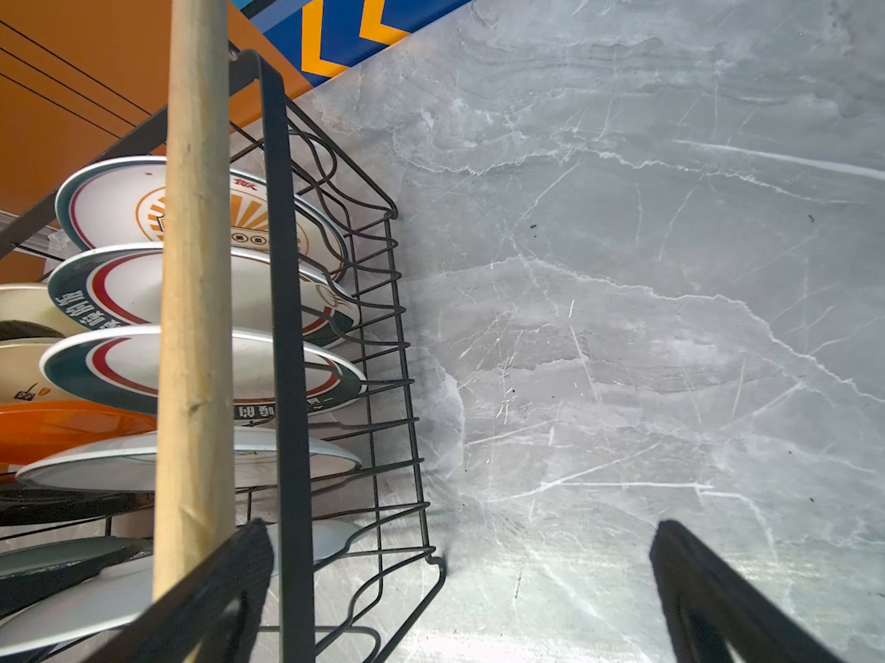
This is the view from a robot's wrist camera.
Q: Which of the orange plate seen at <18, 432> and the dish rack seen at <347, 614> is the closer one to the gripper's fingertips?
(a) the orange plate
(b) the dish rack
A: (b)
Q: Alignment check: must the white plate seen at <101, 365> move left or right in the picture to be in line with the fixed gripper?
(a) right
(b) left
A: (a)
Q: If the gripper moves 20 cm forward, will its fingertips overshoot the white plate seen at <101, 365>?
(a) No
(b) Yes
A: (b)
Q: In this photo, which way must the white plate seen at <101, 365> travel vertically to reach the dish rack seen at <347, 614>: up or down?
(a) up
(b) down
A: (b)
